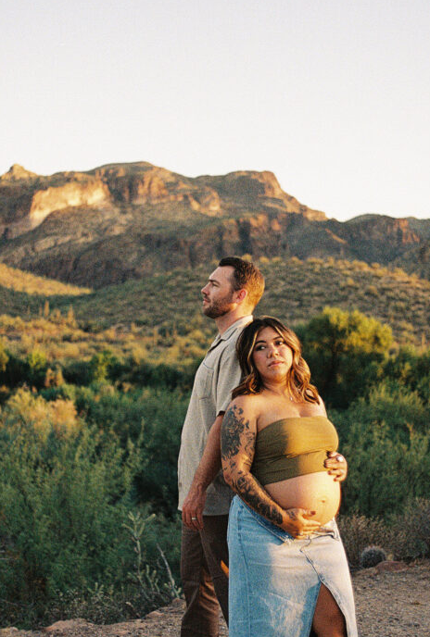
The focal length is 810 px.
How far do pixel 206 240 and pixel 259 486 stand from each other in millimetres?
72136

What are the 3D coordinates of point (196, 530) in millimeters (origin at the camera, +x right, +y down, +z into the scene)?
(-92, 1093, 4176)

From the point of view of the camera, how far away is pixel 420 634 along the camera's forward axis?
18.6 ft

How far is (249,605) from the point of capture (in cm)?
360

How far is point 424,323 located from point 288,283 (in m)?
8.78

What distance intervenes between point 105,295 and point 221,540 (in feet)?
157

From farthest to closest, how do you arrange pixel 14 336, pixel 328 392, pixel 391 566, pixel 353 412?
pixel 14 336 → pixel 328 392 → pixel 353 412 → pixel 391 566

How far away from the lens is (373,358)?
19689 mm

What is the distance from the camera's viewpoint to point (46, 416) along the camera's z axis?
1377 centimetres

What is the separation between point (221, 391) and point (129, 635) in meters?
2.69

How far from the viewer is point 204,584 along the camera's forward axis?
429 centimetres

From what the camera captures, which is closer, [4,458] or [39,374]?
[4,458]

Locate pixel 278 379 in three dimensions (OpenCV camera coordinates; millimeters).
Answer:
(295, 282, 3766)

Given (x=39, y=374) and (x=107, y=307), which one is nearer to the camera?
(x=39, y=374)

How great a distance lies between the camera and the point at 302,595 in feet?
11.7

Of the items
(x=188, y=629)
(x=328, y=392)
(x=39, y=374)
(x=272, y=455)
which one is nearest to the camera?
(x=272, y=455)

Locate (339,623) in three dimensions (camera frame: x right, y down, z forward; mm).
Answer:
(552, 1353, 3575)

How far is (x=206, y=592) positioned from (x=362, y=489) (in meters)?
5.86

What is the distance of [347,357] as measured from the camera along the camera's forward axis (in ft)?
64.0

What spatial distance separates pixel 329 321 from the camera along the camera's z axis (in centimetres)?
2050

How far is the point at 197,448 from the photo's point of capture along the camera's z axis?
4146 mm

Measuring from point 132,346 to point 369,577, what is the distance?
27.0 meters

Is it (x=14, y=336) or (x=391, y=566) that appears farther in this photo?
(x=14, y=336)
